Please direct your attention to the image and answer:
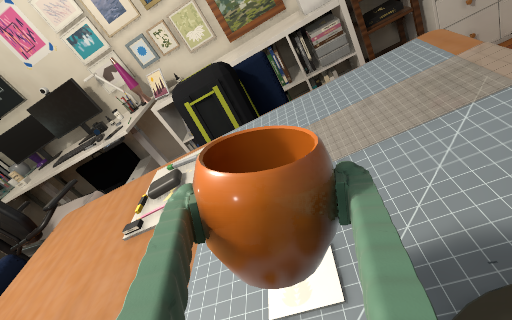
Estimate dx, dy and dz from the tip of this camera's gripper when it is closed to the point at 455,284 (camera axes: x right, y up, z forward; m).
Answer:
(0.186, -0.092, 0.039)

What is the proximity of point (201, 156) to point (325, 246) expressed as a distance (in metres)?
0.108

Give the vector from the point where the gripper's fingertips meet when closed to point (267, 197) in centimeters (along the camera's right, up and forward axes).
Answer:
(-0.4, 0.9, -7.1)

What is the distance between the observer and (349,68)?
229.7 centimetres

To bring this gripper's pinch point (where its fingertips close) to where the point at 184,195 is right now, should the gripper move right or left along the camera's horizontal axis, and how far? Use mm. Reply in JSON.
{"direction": "left", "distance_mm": 66}

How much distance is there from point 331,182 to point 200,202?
0.089 m

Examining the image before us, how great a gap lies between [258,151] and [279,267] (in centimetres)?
11.0

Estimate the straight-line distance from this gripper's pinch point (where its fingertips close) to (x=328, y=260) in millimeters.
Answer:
177

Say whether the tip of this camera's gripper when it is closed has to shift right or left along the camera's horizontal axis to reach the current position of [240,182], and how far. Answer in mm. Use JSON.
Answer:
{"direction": "left", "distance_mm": 19}

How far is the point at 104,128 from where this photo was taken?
7.433 feet

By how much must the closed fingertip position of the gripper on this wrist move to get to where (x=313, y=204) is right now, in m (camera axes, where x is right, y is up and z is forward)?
(0.026, 0.003, -0.060)

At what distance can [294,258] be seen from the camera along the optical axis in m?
0.177

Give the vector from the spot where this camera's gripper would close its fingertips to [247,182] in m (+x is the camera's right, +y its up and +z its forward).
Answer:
(-0.015, 0.017, -0.070)

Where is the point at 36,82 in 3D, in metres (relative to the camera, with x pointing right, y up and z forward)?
(-1.920, 0.678, 2.403)

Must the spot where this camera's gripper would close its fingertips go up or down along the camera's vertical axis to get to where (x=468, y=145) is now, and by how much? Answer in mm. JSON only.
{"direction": "up", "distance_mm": 51}

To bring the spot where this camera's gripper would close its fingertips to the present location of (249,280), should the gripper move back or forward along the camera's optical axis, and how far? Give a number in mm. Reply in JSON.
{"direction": "back", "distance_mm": 31}

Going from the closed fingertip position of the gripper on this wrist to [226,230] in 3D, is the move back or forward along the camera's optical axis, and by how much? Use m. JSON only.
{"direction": "back", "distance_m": 0.056}

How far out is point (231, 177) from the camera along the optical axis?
164mm

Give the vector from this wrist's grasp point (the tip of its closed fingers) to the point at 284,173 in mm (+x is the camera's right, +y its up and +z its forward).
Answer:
(7, 23, -70)

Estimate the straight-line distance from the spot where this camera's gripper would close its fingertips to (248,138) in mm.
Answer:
54
